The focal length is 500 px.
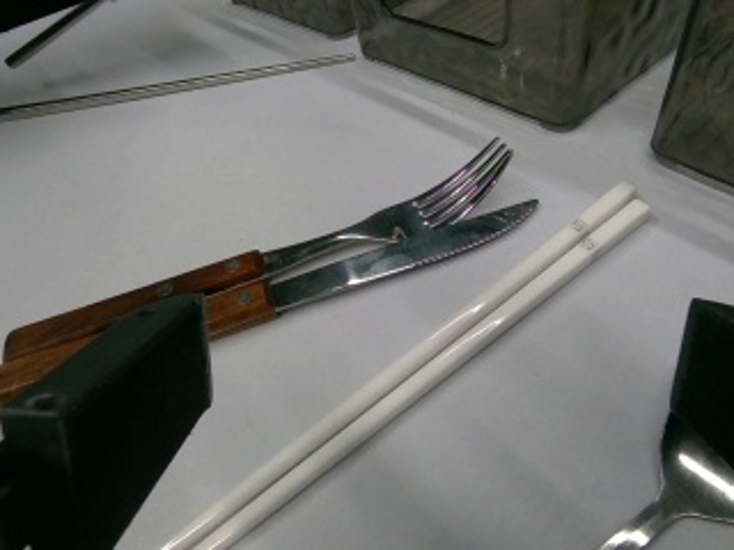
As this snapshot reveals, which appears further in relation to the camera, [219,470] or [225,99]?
[225,99]

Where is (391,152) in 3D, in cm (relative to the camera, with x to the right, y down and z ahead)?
(1.2, -5.8, 23.5)

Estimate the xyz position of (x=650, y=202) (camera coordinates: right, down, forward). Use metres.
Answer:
(0.107, -0.027, 0.183)

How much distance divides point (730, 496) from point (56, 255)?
10.51 inches

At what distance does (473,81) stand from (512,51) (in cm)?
3.0

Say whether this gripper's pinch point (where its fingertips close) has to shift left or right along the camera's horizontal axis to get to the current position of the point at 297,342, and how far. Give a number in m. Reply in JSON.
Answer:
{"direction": "left", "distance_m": 0.038}

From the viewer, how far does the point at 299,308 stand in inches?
7.26

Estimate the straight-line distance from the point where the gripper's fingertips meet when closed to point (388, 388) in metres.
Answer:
0.052

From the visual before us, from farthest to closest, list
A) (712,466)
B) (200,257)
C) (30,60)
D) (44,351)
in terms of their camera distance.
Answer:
1. (30,60)
2. (200,257)
3. (44,351)
4. (712,466)

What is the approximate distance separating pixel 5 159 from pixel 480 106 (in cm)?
28.2

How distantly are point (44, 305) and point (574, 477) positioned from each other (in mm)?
211

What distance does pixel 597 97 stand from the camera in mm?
218

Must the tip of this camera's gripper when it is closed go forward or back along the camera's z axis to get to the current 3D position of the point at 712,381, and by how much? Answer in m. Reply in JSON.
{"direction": "back", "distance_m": 0.033}

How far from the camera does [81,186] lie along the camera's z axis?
0.888ft

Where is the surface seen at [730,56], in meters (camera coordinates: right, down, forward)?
(0.116, -0.070, 0.152)

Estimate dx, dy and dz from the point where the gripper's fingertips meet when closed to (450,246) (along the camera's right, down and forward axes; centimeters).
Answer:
(1.7, -1.7, 7.3)

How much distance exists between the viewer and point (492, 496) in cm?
12.8

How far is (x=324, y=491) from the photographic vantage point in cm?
13.8

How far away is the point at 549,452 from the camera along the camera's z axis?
0.434ft

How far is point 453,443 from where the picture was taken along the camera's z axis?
0.458ft

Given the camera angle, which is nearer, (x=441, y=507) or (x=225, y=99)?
(x=441, y=507)

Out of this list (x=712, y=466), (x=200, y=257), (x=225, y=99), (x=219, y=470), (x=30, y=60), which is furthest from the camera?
(x=30, y=60)

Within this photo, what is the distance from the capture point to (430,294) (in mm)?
175

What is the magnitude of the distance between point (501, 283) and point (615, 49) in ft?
0.400

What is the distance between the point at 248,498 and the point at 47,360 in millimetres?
88

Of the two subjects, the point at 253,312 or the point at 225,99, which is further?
the point at 225,99

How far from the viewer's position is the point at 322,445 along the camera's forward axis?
14.8 centimetres
